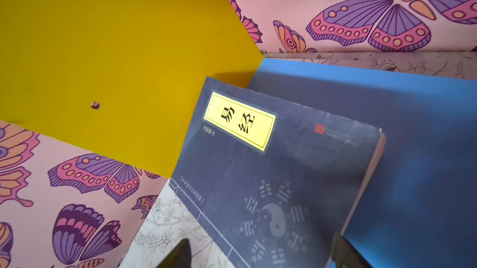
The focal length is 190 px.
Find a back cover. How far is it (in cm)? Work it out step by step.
Pixel: (275, 159)
Endpoints: (234, 264), (294, 103)
Size in the image = √((294 - 234)² + (264 - 103)²) = 172 px
Actual size ≈ 13.5 cm
Depth = focal length · actual size / size in the image = 190 · 13.5 / 172 = 14.9 cm
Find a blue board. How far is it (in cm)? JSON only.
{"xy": [442, 227], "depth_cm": 12.1}
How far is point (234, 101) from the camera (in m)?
0.20
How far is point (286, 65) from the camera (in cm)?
25.2
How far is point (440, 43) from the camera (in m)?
0.31
